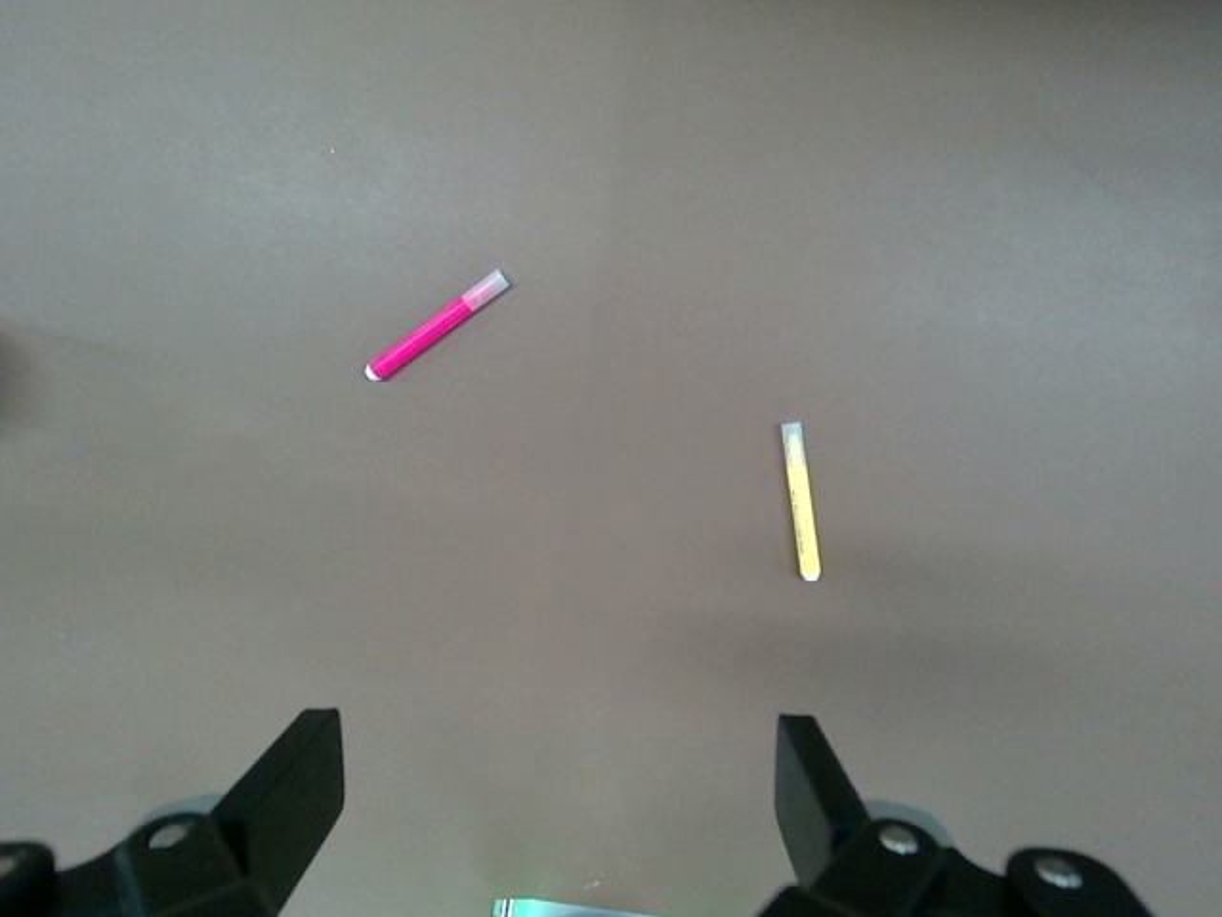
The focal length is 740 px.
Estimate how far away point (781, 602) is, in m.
0.625
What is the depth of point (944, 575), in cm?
62.0
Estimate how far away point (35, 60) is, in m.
0.553
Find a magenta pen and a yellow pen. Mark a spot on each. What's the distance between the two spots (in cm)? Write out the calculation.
Magenta pen: pixel (436, 327), depth ≈ 57.9 cm
Yellow pen: pixel (799, 503), depth ≈ 60.3 cm
Offset across the image ≈ 32.2 cm
Depth offset = 60.3 − 57.9 = 2.4 cm
Distance = √(offset across the image² + depth offset²) = √(32.2² + 2.4²) = 32.3 cm
